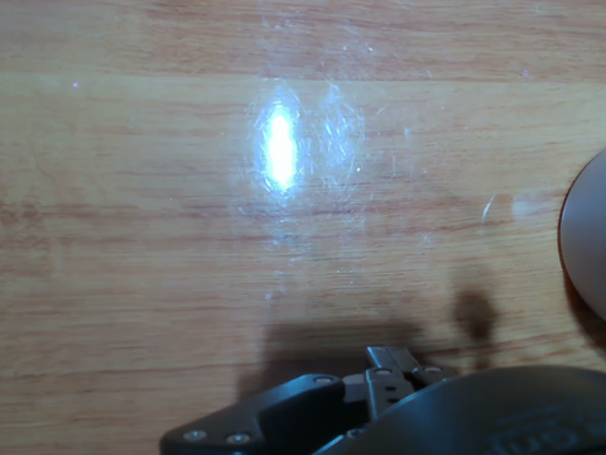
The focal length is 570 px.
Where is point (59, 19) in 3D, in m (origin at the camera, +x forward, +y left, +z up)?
(0.359, 0.153, 0.131)

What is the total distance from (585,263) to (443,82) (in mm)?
138

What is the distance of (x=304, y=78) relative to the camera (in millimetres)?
363

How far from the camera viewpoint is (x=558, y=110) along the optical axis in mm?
366

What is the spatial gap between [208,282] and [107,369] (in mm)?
84

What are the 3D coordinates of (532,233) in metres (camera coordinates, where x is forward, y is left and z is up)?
(0.366, -0.145, -0.004)

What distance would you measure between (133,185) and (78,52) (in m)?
0.090

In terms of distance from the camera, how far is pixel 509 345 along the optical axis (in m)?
0.366

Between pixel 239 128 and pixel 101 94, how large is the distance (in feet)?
0.294

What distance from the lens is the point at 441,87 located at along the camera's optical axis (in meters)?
0.364

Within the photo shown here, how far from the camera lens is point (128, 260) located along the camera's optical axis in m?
0.359

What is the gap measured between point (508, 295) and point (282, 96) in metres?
0.191

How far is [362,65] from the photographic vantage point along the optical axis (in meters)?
0.364

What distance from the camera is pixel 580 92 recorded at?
0.366 m

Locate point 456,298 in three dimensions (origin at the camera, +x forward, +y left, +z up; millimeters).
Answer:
(365, -97, -45)

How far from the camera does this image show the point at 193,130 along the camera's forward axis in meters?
0.361

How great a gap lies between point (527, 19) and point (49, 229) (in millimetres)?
329

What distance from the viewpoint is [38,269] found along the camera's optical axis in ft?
1.175
